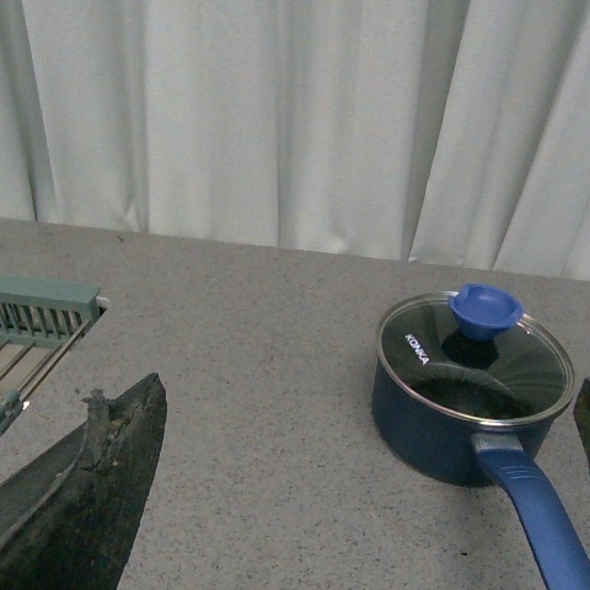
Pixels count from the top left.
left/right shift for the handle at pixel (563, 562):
right 0.115 m
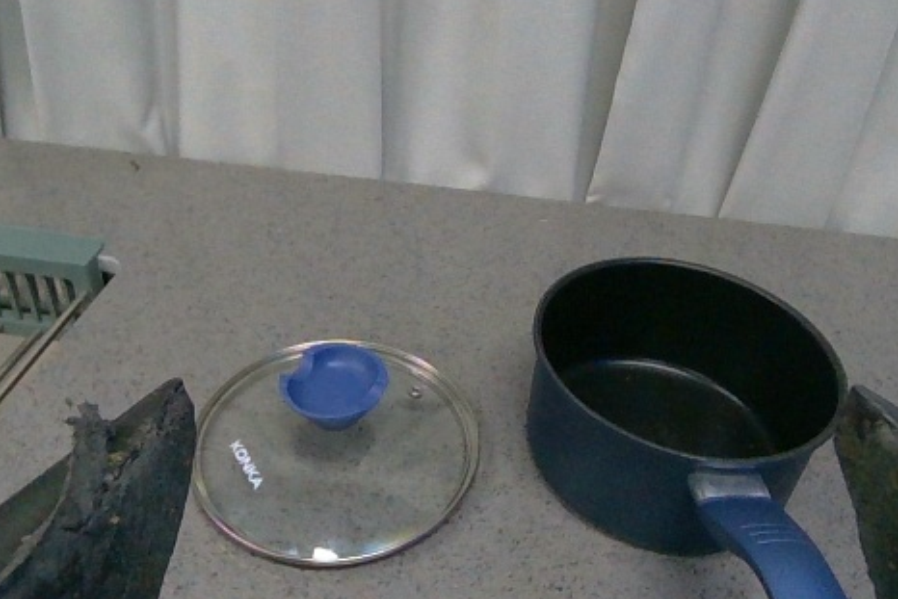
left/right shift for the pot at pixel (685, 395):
right 0.152 m
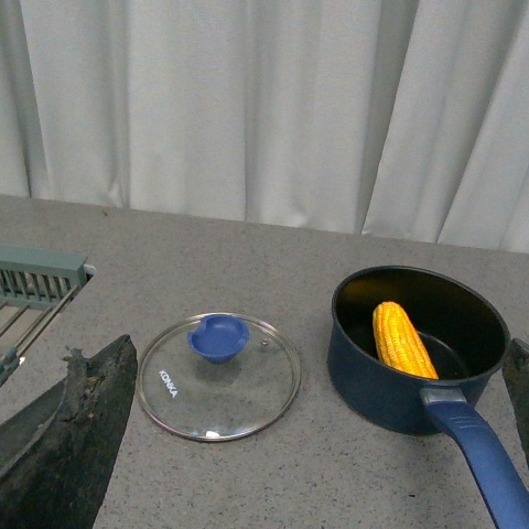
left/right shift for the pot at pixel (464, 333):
right 0.194 m
